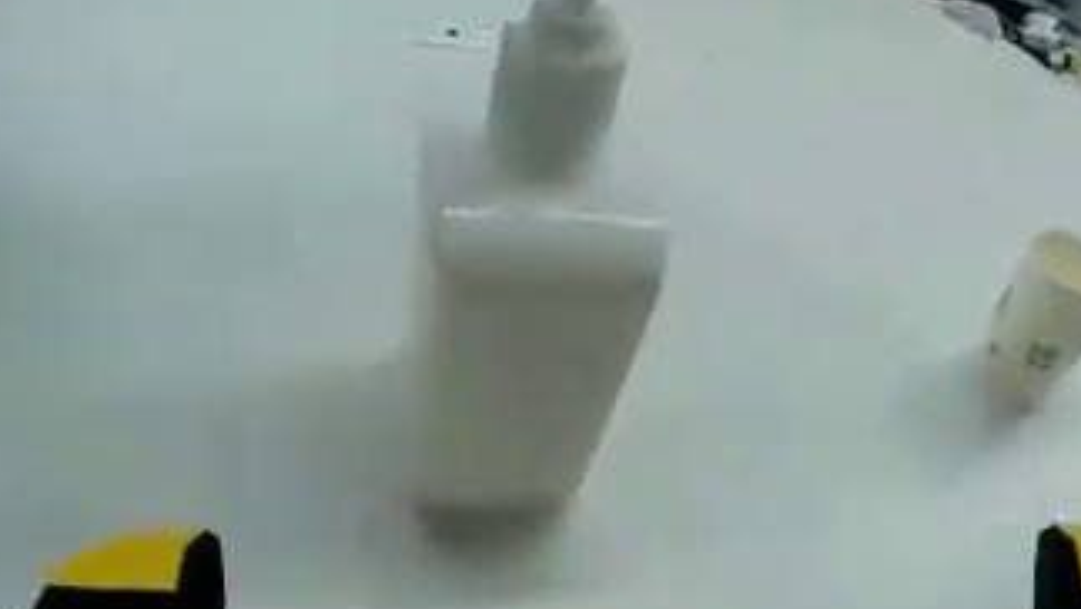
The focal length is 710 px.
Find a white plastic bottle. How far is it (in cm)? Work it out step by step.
Pixel: (543, 255)
Edges: (422, 178), (667, 233)
Size in the image = √((667 - 422)² + (233 - 178)²) = 251 px
Actual size ≈ 6.3 cm
Distance from the camera = focal length · actual size / size in the image = 710 · 6.3 / 251 = 17.8 cm
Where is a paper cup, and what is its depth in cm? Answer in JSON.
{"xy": [1065, 296], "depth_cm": 30.0}
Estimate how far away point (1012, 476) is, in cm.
30.7
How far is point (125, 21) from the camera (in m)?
0.431
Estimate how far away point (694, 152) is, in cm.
48.3
